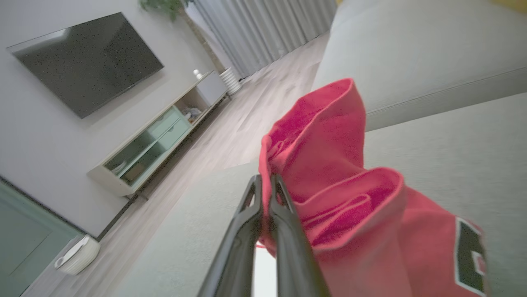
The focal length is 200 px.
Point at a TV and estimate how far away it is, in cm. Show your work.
Location: (86, 61)
Opposite edges: (67, 28), (111, 99)
Size in the image = √((111 - 67)² + (99 - 28)²) = 84 px
Real size ≈ 73.3 cm
Distance from the camera = focal length × real size / size in the image = 200 × 73.3 / 84 = 174.5 cm
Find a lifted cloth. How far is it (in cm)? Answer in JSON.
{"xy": [325, 149], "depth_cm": 12.2}
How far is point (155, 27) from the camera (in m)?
2.62
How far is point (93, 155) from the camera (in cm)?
181.9
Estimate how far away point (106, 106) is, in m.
1.98
